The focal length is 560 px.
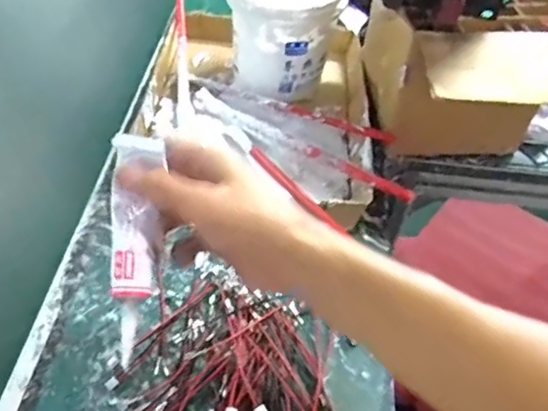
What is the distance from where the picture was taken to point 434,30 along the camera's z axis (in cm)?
52.9

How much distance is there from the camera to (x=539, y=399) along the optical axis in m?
0.313

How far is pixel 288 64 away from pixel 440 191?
0.738ft

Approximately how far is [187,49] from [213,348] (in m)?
0.406

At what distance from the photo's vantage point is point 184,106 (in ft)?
2.057

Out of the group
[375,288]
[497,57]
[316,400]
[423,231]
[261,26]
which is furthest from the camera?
[423,231]

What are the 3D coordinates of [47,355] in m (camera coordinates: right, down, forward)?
(-0.180, 0.119, 0.426)

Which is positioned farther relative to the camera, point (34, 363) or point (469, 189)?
point (469, 189)

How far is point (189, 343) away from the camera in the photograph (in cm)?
43.8

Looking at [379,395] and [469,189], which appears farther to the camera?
[469,189]

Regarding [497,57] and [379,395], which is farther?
[497,57]

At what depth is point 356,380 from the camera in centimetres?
43.5

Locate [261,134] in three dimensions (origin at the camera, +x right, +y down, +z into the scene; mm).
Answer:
(-16, -75, 603)

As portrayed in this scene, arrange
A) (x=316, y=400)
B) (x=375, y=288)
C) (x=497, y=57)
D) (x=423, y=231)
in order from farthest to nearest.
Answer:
1. (x=423, y=231)
2. (x=497, y=57)
3. (x=316, y=400)
4. (x=375, y=288)

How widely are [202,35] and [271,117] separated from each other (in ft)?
0.698

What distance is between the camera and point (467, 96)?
0.478 meters

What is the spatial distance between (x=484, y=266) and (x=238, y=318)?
732 mm

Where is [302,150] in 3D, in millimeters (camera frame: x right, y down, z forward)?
(25, -55, 574)

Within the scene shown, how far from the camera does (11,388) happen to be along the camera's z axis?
0.416m

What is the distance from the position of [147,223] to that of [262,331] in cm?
14.7

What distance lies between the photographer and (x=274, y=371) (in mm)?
414

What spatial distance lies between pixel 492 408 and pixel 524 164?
0.357 meters

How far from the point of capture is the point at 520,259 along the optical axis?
108.8cm
